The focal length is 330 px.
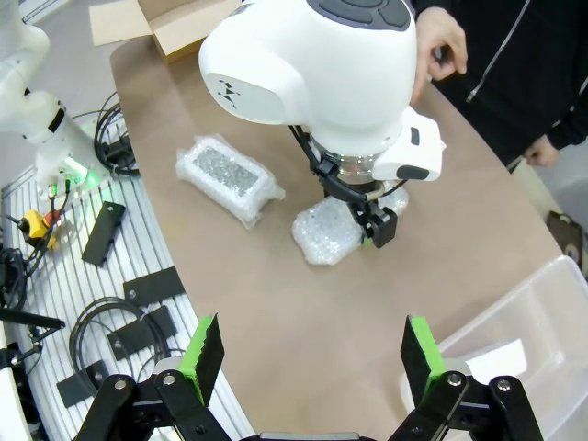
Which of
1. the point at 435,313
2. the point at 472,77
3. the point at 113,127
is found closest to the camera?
the point at 435,313

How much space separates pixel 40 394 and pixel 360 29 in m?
0.855

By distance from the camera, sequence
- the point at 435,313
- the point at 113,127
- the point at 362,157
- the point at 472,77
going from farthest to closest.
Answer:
the point at 113,127, the point at 472,77, the point at 435,313, the point at 362,157

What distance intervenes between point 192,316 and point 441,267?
1.472 ft

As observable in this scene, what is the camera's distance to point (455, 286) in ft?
1.458

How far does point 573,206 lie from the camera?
1.182 metres

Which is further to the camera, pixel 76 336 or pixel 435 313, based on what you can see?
pixel 76 336

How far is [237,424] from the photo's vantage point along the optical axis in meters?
0.541

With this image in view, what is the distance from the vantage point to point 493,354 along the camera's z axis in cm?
35.2

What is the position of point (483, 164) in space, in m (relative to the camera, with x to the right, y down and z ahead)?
(0.340, -0.115, 0.505)

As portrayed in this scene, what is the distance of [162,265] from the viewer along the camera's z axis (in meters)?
0.650

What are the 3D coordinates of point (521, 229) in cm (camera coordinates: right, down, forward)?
(38.1, -0.3, 45.4)

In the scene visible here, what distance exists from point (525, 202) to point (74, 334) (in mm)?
902

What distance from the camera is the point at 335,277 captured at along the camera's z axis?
48.1cm

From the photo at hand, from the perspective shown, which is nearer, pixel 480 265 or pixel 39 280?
pixel 480 265

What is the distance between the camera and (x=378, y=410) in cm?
40.2

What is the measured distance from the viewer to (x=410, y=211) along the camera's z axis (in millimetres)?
498

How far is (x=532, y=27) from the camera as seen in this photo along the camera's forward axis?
1.297 ft

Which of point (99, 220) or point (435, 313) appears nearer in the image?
point (435, 313)

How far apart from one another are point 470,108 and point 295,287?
55.6 cm

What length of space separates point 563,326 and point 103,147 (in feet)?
3.377

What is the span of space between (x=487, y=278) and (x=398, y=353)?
17.6cm

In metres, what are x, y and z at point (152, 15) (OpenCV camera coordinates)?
(-0.349, -0.561, 0.696)
